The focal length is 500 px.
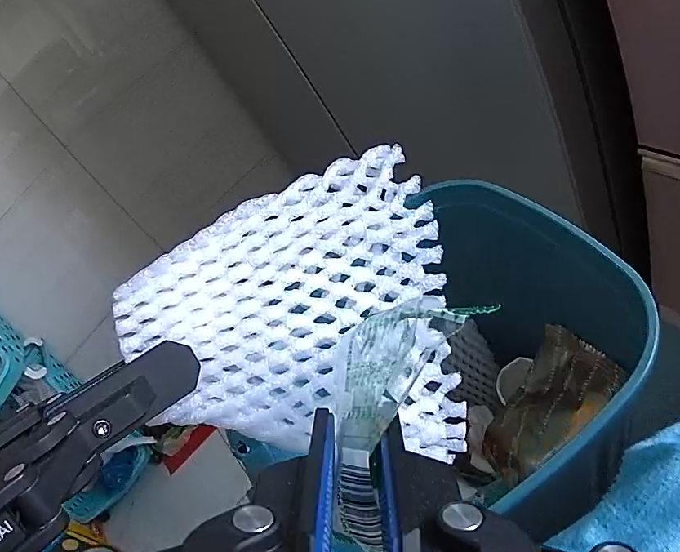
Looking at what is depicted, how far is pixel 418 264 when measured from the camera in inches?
6.60

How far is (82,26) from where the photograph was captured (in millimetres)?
964

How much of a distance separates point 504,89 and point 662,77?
0.19m

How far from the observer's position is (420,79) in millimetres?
635

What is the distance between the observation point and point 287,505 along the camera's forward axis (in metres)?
0.08

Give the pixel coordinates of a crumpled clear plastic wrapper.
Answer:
(388, 356)

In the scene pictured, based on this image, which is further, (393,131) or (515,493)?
(393,131)

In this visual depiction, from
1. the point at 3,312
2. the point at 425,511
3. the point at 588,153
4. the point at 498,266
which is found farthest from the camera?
the point at 3,312

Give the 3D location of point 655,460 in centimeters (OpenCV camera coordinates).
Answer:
(7.9, 4.5, 10.1)

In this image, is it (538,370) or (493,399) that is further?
(493,399)

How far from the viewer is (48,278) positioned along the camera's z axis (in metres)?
1.12

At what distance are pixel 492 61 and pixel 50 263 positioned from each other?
110.6 cm

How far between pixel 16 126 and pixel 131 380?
1.15 meters

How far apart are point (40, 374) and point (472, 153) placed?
1024 millimetres

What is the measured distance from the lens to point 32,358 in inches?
41.28

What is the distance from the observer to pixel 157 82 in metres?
1.11

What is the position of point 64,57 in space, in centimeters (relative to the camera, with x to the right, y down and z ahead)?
(-64.8, -52.0, 97.2)

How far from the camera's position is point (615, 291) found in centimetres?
20.1
